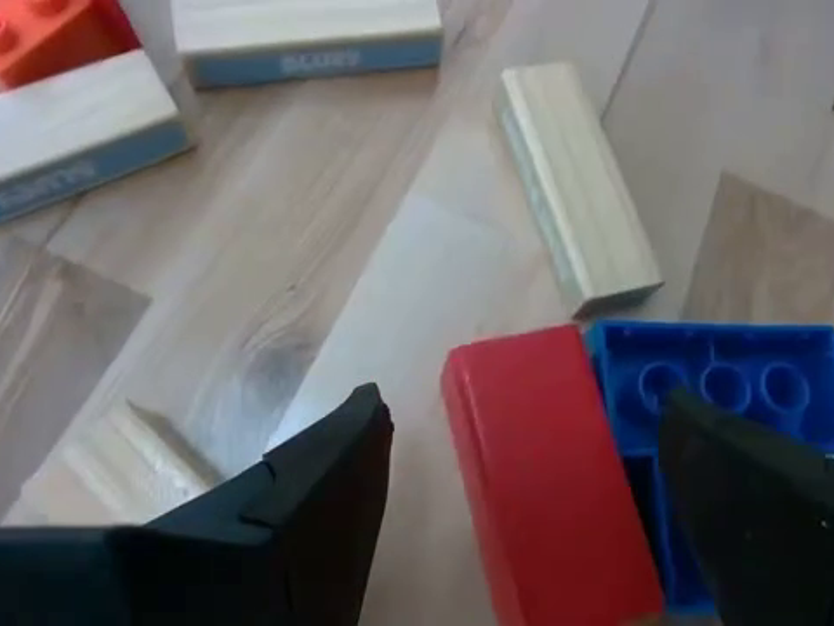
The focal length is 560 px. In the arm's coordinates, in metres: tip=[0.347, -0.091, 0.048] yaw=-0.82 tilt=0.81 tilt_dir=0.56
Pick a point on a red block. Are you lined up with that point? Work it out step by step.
Red block: pixel (549, 468)
Going straight down, the gripper lands at: (512, 424)
Gap right in the image ~ 0.008 m
Gap up in the image ~ -0.009 m
Image right, in the arm's axes = (cos(yaw), sin(yaw)) = (cos(-0.82), sin(-0.82)) = (0.682, -0.731)
Image up, in the arm's axes = (-sin(yaw), cos(yaw)) = (0.731, 0.682)
Move = gap right * image right + gap up * image up = 0.008 * (0.682, -0.731) + (-0.009) * (0.731, 0.682) = (-0.001, -0.012) m
New position = tip + move = (0.347, -0.091) + (-0.001, -0.012) = (0.346, -0.103) m
Distance to move = sqrt((-0.001)**2 + (-0.012)**2) = 0.012 m
Lined up (within 0.02 m)? 0.012 < 0.02, so yes
